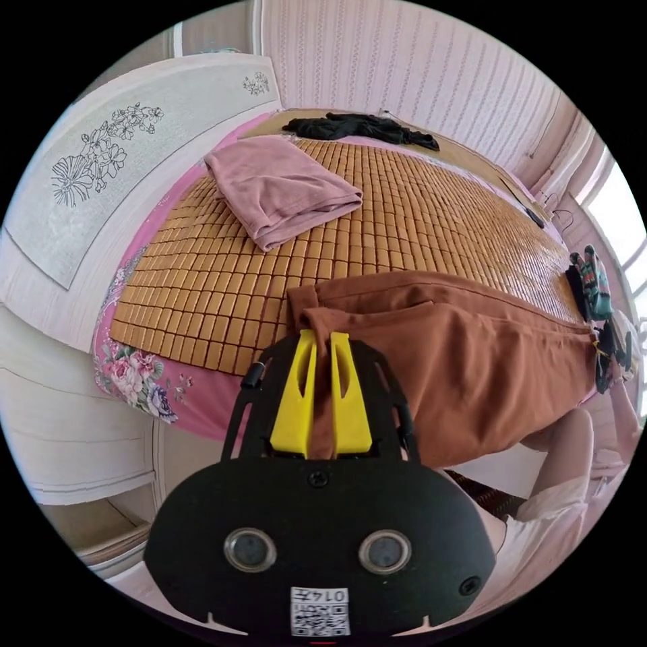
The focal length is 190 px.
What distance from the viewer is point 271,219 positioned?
13.76 inches

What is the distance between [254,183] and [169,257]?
0.866 ft

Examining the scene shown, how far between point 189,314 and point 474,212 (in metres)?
0.894

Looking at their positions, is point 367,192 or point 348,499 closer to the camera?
point 348,499

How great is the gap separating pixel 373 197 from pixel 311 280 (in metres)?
0.323

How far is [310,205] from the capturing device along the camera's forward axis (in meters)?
0.360

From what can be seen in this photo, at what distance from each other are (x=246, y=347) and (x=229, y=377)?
5.5cm

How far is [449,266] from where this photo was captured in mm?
362

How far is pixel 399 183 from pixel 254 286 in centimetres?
55.3

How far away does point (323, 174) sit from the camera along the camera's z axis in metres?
0.377

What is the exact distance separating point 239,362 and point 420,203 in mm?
606

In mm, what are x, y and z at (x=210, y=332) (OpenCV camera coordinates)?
(-197, 5, 290)

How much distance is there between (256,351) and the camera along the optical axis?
0.288 meters

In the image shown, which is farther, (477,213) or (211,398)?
(477,213)

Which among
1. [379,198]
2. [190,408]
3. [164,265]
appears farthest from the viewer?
[379,198]

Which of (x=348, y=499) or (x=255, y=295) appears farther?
(x=255, y=295)

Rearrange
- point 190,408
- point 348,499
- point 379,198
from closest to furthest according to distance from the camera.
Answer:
1. point 348,499
2. point 190,408
3. point 379,198

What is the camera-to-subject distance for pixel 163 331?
0.937 ft

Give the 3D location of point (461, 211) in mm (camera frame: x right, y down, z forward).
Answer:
(451, -389, 460)

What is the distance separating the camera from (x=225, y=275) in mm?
329

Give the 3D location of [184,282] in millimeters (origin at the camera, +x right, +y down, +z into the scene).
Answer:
(-292, -98, 322)

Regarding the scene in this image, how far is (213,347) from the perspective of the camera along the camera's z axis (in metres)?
0.283

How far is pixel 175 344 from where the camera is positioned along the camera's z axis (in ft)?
0.915
